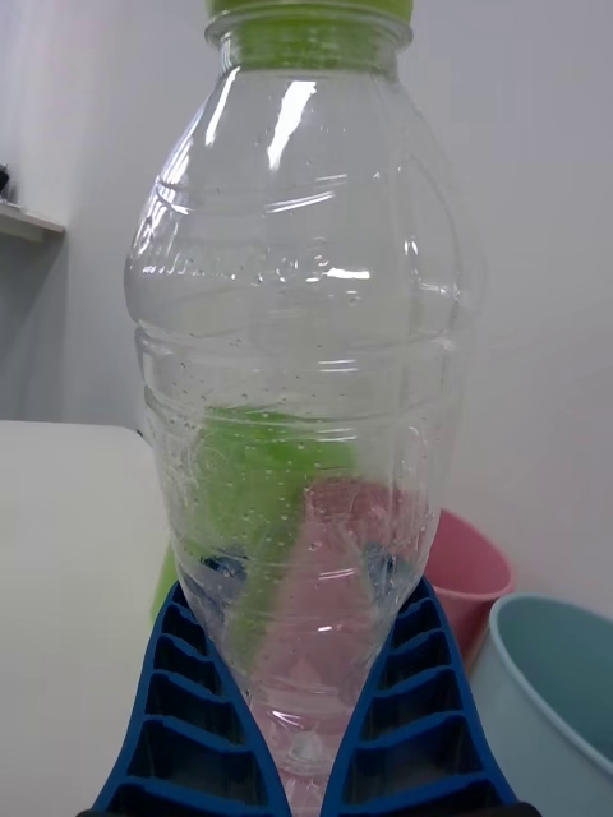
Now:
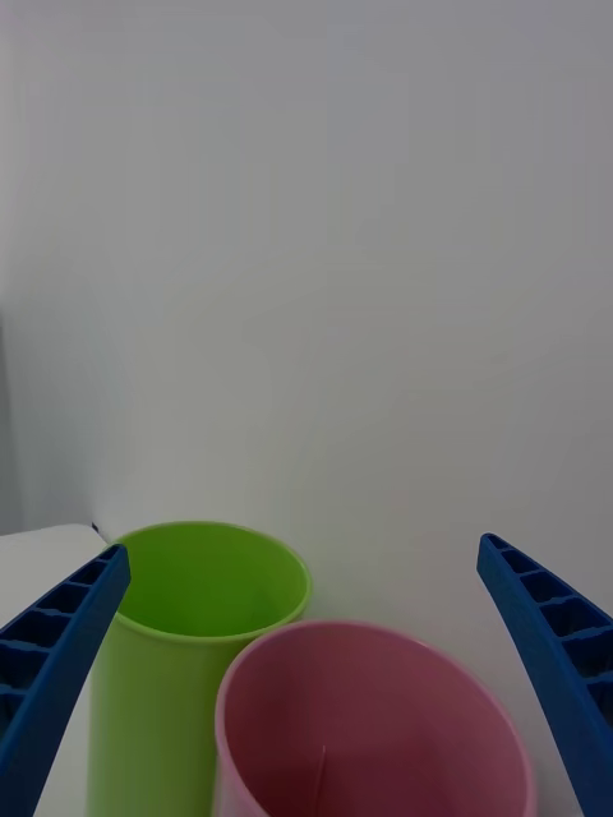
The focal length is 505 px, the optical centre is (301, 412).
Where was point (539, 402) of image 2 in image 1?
[555, 350]
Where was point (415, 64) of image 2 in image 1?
[507, 86]
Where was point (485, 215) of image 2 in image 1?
[541, 208]
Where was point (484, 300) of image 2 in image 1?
[528, 272]
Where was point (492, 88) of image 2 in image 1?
[563, 115]
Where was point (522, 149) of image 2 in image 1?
[578, 164]
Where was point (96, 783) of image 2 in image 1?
[168, 587]
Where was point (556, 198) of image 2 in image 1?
[595, 203]
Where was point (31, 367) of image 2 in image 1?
[94, 291]
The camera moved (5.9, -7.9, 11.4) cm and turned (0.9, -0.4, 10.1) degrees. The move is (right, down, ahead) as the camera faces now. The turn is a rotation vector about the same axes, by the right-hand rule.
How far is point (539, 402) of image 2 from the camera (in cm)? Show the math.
In image 1: (555, 350)
Lens distortion: small
With the camera's turn undone = (555, 350) rotated by (-0.9, 0.4, -10.1) degrees = (545, 314)
Parallax in y = 314 - 402 = -88 px
Pixels from centre = 314 - 412 = -98 px
Depth = (focal length * move down - pixels from centre * move ahead) / parallax = (505 * (-7.9) - (-98) * 11.4) / (-88) = (-3989.5 - (-1117.2)) / (-88) = -2872.3 / (-88) = 32.6 cm
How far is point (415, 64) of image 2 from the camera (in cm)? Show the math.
In image 1: (507, 86)
Lens distortion: too large to triangulate
Estimated depth ~ 36.9 cm
